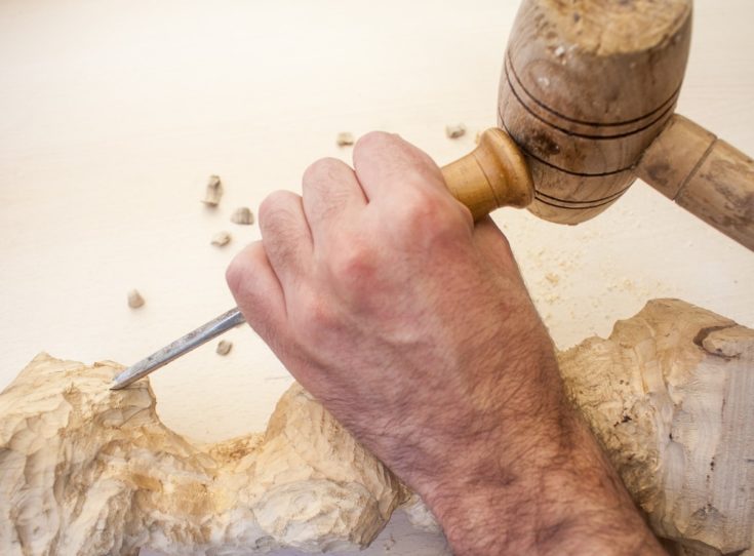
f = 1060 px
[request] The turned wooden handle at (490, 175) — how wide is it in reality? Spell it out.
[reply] three centimetres
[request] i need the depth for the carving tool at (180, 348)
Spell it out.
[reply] forty-six centimetres
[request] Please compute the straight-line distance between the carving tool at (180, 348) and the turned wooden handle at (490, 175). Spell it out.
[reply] fifteen centimetres
